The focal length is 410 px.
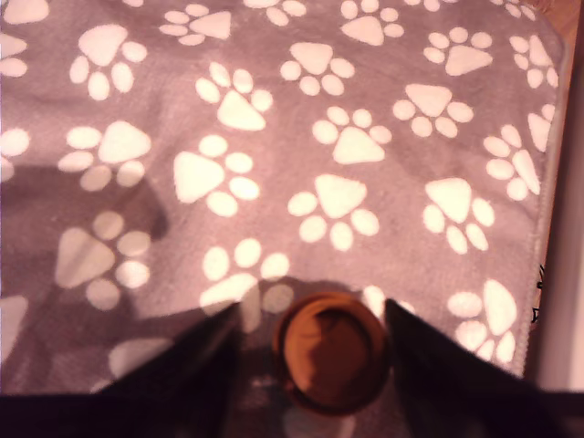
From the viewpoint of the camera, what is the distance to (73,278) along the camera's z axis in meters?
0.13

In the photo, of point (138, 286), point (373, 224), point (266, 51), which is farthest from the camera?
point (266, 51)

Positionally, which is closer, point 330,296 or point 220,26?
point 330,296

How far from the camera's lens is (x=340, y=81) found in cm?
18.2

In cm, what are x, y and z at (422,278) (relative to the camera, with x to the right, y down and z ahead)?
(4.6, 2.0, 14.8)

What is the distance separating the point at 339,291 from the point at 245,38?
0.12 m

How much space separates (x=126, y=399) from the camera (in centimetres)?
6.3

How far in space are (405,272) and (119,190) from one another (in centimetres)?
10.6

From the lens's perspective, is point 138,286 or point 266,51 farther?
point 266,51

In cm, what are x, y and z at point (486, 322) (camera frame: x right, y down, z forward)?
(6.8, 3.5, 14.6)

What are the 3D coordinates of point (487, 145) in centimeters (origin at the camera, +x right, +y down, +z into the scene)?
(8.3, -3.3, 17.8)

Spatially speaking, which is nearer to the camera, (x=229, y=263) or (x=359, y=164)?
(x=229, y=263)

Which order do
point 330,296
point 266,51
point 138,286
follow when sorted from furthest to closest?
point 266,51
point 138,286
point 330,296

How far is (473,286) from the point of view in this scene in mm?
150

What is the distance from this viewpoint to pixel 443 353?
0.300 ft

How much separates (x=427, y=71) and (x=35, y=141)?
166 millimetres

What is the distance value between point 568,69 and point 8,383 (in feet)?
0.90

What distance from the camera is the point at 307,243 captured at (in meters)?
0.15

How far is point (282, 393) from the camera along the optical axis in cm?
12.6

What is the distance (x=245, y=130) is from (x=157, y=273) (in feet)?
0.21

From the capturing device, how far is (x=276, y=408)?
0.12 m

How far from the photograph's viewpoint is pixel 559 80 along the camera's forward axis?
20.7 centimetres

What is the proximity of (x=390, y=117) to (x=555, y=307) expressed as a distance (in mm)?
98
